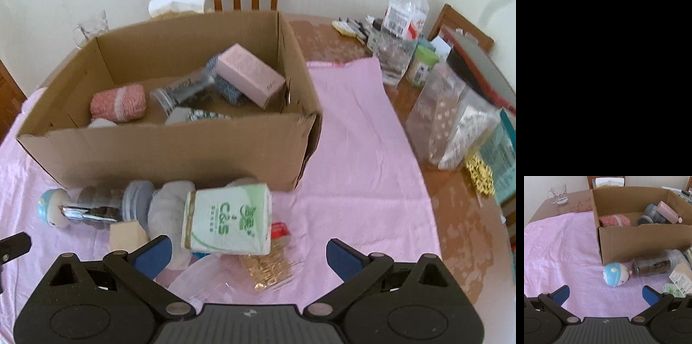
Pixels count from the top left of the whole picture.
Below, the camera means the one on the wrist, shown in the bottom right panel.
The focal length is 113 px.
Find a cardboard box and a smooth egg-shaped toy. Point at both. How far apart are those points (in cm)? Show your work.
Cardboard box: pixel (645, 243), depth ≈ 20.1 cm
Smooth egg-shaped toy: pixel (616, 274), depth ≈ 19.3 cm
Gap in the image plane ≈ 8.1 cm
Depth gap = 20.1 - 19.3 = 0.8 cm
Total distance = √(gap in the image plane² + depth gap²) = √(8.1² + 0.8²) = 8.1 cm
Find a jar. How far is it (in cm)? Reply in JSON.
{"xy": [648, 218], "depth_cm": 27.6}
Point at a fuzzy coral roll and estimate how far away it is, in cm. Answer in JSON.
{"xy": [615, 220], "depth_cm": 29.6}
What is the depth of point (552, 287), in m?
0.22
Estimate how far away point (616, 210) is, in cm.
36.5
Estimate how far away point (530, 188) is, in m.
0.82
